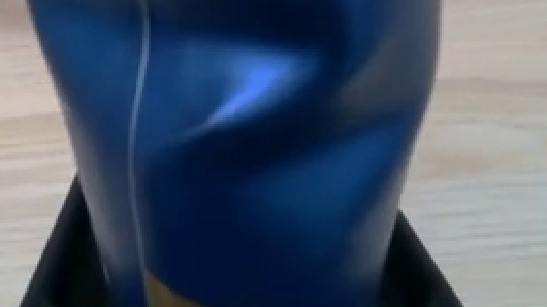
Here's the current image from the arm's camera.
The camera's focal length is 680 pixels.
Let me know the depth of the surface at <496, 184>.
0.277 metres

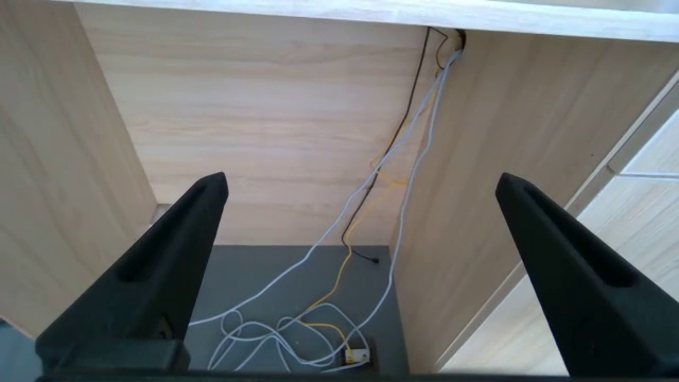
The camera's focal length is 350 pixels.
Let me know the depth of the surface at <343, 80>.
0.791 metres

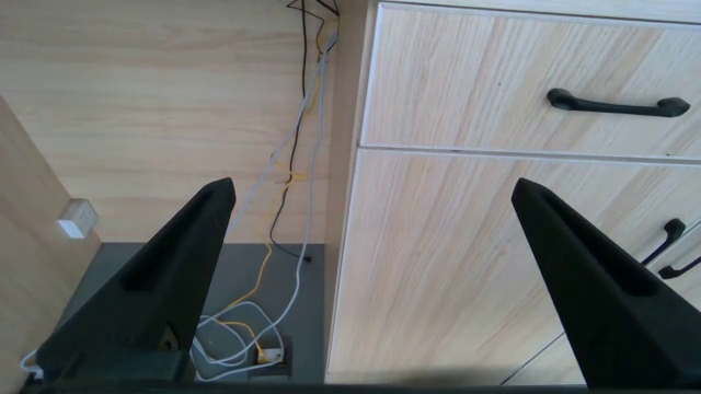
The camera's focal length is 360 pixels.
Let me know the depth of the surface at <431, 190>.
0.423 metres

